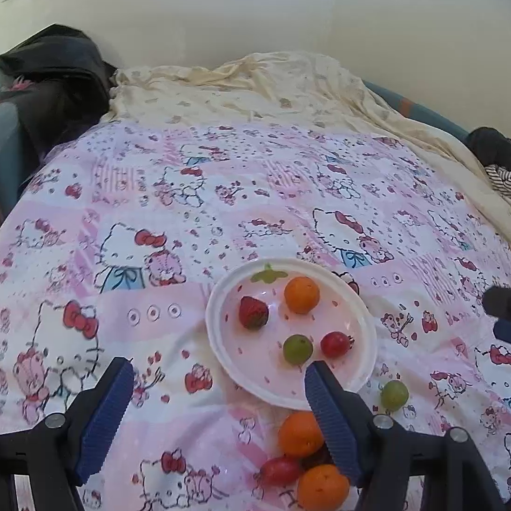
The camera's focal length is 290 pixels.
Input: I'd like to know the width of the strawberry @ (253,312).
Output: roughly 1.2 in
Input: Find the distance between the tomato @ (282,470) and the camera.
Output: It's 7.9 in away.
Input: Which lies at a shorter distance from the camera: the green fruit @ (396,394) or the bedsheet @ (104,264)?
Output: Looks like the green fruit.
